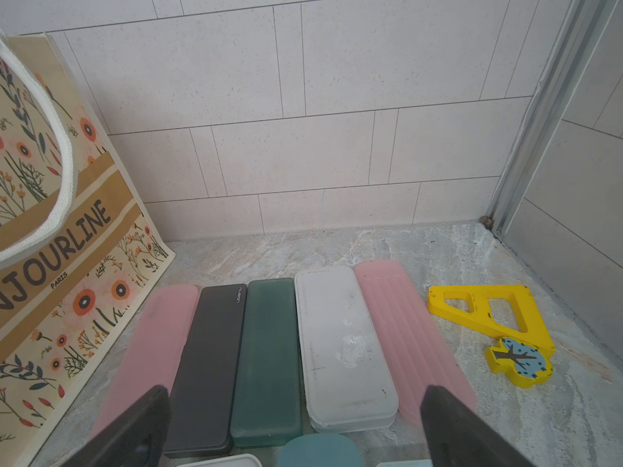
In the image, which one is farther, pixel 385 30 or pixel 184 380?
pixel 385 30

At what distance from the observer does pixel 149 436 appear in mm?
75

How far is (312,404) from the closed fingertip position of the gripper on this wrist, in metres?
0.19

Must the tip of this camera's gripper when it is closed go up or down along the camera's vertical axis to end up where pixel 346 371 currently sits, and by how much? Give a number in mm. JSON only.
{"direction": "down", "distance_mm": 83}

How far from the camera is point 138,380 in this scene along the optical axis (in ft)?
0.94

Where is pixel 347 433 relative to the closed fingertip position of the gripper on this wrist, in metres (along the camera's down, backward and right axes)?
(0.130, -0.161, 0.041)

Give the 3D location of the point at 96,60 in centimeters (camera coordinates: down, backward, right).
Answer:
(-23.8, -37.7, -31.7)

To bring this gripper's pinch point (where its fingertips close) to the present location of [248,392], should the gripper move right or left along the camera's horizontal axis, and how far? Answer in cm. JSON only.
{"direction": "left", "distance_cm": 6.0}

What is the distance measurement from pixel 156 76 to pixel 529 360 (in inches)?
23.56

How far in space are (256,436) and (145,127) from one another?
1.476ft

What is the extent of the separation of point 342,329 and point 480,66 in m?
0.41

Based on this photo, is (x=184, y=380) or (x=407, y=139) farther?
(x=407, y=139)

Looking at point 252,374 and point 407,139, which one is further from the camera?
point 407,139

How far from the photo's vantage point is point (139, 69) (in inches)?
15.29

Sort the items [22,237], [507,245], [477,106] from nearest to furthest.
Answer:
[22,237]
[477,106]
[507,245]

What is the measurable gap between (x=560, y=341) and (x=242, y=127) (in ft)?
1.69

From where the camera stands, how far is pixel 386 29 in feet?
1.26

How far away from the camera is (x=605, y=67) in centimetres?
36.2

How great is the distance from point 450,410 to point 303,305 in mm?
274

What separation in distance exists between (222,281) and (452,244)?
403 millimetres

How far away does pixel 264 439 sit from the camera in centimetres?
23.1

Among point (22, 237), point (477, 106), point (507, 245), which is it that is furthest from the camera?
point (507, 245)

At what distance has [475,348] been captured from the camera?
32.4 centimetres

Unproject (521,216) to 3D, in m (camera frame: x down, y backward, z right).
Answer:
(-0.027, -0.492, 0.371)

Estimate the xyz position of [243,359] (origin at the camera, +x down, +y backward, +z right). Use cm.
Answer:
(13.4, -28.7, -7.7)

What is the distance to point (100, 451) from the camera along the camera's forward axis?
0.06 metres

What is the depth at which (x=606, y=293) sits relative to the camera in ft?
1.20
